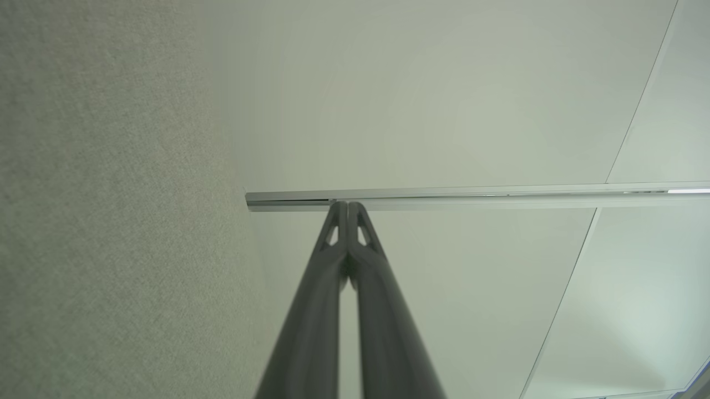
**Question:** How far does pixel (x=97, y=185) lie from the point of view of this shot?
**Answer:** 16 cm

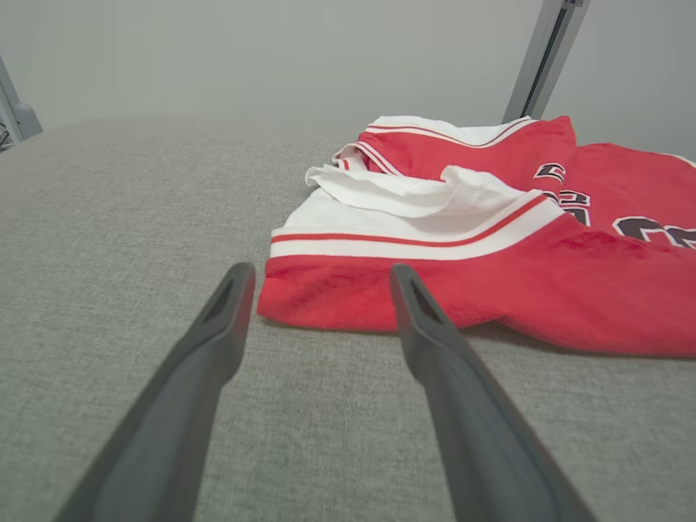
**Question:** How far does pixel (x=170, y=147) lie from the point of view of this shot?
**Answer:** 31 cm

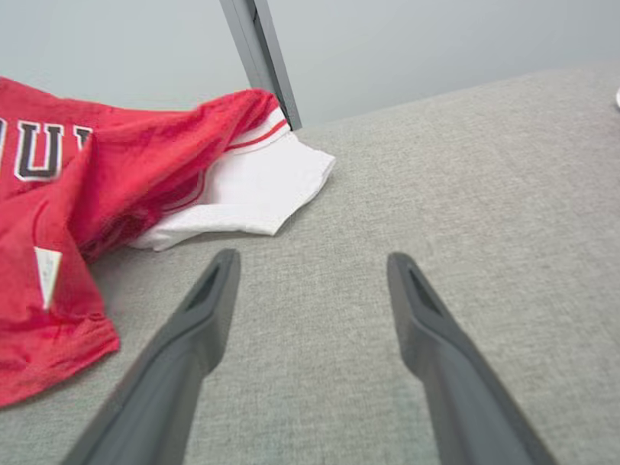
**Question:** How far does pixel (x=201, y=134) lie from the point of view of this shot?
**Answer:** 24 cm

